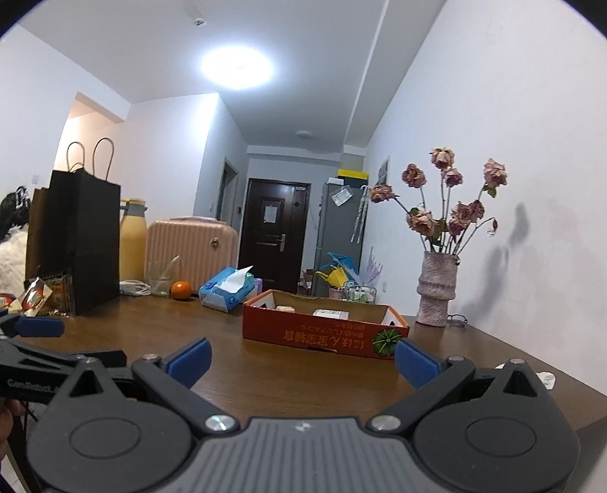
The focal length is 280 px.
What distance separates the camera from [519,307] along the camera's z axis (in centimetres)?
65.6

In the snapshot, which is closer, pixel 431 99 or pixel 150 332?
pixel 150 332

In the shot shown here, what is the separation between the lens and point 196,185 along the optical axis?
2.91 m

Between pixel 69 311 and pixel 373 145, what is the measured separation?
3.59 m

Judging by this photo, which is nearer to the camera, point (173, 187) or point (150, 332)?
point (150, 332)

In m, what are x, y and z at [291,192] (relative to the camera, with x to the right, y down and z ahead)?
(-0.249, -1.535, 5.140)

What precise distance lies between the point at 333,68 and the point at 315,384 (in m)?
2.83

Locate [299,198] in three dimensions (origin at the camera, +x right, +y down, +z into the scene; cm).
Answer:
(-9.9, -141.7, 515.1)

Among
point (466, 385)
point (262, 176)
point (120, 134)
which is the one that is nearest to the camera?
point (466, 385)

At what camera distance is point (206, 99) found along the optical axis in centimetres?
283.2

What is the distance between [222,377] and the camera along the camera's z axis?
0.37m

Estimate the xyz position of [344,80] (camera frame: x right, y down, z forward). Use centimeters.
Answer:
(41.2, -200.3, 240.4)

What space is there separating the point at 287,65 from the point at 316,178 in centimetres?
289.7

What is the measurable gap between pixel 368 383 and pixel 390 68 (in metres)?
2.51

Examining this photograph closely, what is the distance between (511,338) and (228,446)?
90.5 cm

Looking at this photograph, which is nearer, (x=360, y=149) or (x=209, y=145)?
(x=209, y=145)

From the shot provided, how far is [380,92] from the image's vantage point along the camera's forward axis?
230.8cm

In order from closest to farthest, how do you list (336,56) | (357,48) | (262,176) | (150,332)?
(150,332), (357,48), (336,56), (262,176)

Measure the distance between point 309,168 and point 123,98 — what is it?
351.8cm

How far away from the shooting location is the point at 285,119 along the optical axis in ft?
11.68

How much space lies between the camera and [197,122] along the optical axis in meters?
2.85

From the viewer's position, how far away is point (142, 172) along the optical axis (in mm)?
2860

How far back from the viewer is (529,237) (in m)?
0.63
